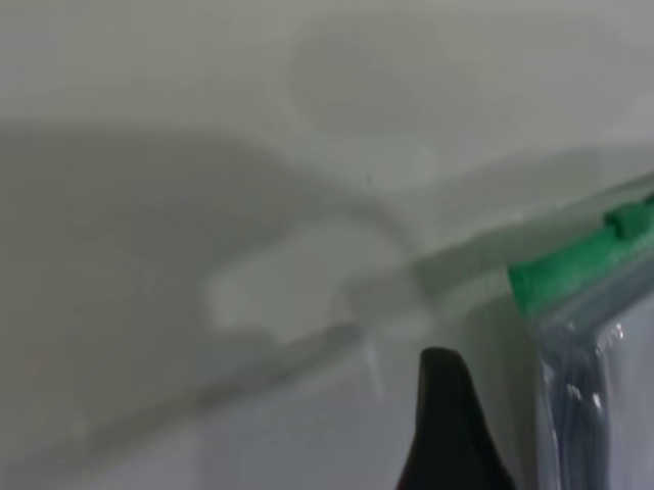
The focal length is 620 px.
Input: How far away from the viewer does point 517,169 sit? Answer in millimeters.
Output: 183 millimeters
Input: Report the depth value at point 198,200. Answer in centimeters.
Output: 14.3 centimeters
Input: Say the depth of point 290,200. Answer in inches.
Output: 6.0 inches
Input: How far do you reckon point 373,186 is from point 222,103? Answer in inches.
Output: 1.7 inches
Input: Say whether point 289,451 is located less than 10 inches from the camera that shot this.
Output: yes
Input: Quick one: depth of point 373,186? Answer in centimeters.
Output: 16.3 centimeters
